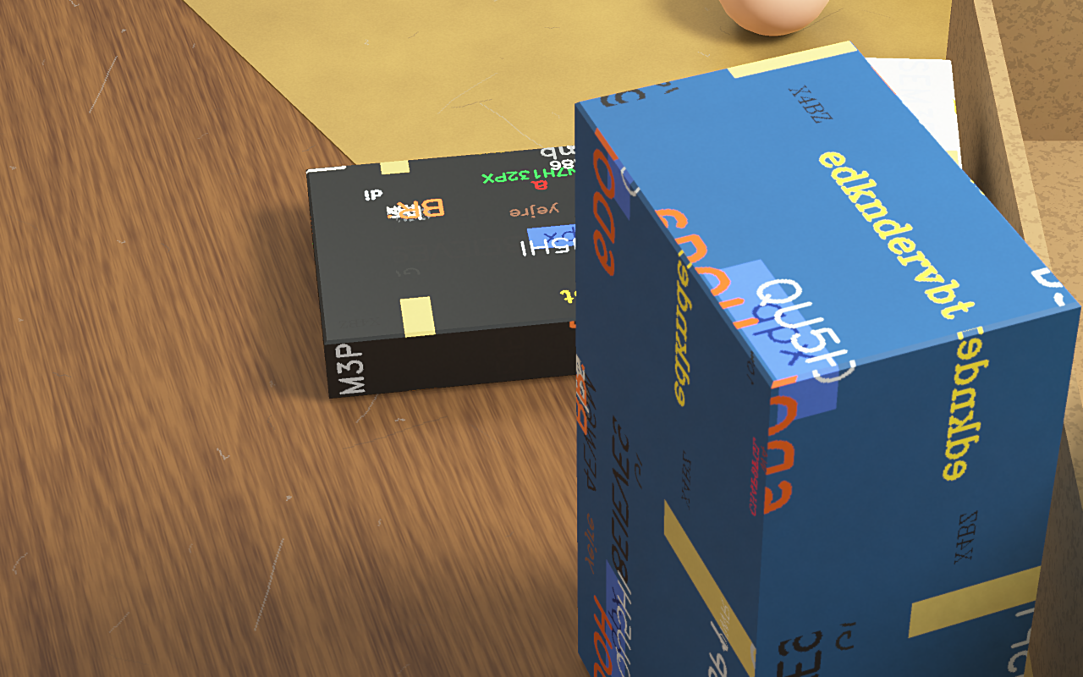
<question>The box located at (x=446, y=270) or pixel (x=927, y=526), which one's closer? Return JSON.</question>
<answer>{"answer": "pixel (x=927, y=526)"}</answer>
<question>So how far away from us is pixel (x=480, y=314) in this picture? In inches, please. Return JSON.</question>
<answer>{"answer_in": 27.6}</answer>
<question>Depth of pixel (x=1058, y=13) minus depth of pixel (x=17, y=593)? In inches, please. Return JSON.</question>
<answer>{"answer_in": 4.4}</answer>
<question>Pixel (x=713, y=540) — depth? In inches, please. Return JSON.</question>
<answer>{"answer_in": 19.9}</answer>
